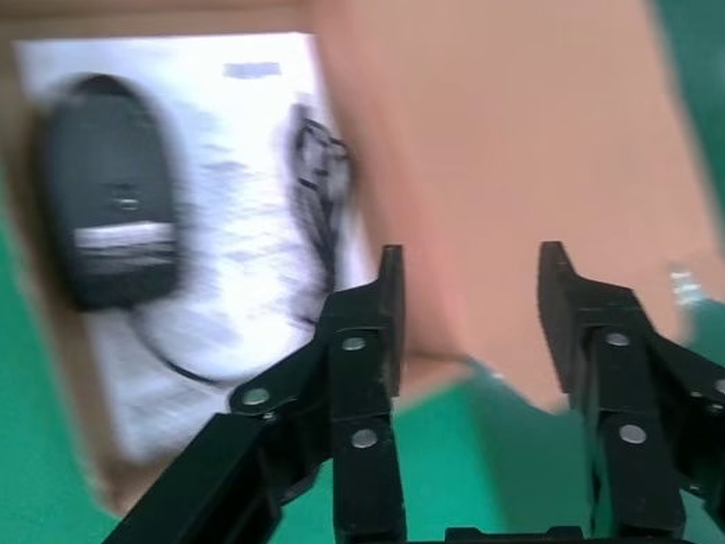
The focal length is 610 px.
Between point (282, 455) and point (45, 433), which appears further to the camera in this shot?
point (45, 433)

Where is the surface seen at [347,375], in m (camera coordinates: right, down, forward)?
(-0.002, 0.019, 0.115)

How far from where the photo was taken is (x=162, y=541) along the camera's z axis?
84mm

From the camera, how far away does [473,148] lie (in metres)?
0.328

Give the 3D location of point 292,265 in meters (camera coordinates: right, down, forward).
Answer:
(-0.039, -0.004, 0.354)

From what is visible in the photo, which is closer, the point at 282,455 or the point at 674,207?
the point at 282,455

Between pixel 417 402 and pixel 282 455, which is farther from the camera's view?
pixel 417 402

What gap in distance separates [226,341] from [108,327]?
0.056m

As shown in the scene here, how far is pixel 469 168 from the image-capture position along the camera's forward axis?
326 mm

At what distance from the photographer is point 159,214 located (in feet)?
1.038

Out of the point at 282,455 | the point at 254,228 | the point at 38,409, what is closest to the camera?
the point at 282,455

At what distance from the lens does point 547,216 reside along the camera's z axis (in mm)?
338

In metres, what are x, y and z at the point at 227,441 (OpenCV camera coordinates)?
(-0.021, 0.027, 0.102)

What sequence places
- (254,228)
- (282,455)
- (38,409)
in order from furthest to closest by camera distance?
(254,228) > (38,409) > (282,455)

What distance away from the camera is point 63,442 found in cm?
29.6

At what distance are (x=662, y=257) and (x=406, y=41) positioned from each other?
205 millimetres

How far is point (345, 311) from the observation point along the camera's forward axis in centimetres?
13.6

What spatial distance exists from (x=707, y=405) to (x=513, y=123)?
26.3 centimetres

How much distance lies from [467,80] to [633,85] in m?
0.124

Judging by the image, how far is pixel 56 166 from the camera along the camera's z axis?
30.3cm

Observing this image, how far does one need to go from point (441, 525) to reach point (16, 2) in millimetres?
355

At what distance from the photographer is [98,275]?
302 mm

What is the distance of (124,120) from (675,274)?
0.328 meters
